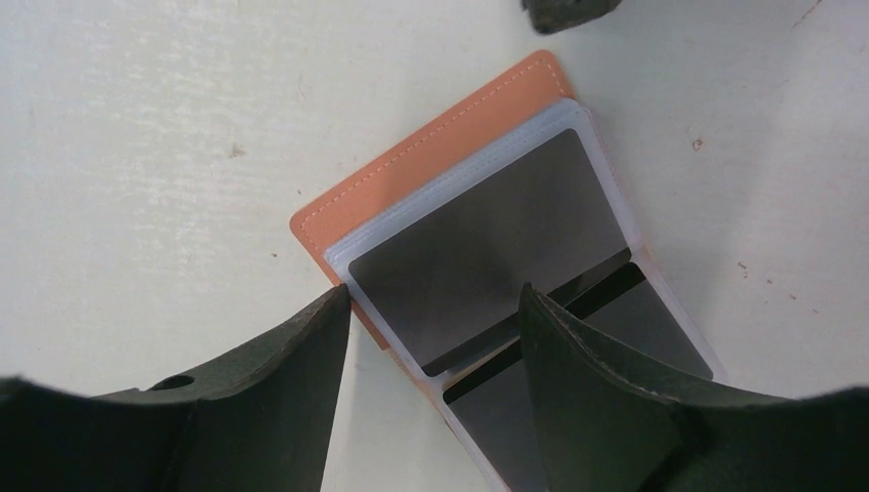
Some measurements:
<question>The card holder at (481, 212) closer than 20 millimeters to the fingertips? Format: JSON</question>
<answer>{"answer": false}</answer>
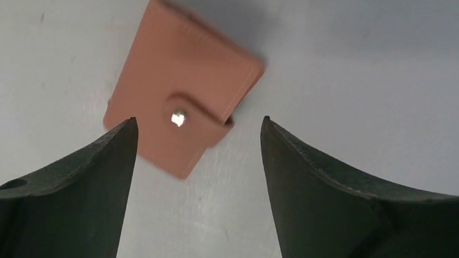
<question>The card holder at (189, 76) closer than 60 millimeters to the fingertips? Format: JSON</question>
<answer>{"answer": true}</answer>
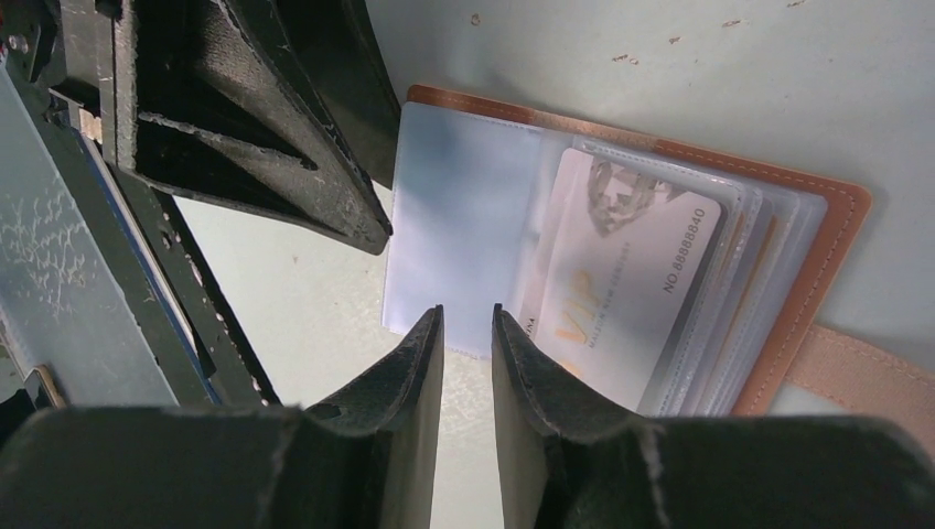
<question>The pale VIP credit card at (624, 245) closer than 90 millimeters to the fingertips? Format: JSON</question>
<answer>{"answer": true}</answer>
